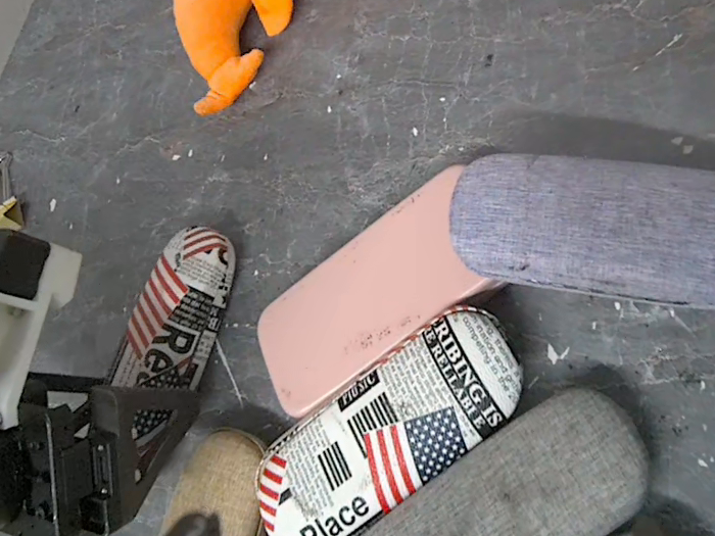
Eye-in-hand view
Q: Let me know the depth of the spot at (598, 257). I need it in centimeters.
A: 31.7 centimeters
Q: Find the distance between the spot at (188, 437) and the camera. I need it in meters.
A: 0.477 meters
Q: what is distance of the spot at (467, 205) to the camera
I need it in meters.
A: 0.345 meters
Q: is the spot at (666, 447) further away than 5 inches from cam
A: yes
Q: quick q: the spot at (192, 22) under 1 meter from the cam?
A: yes
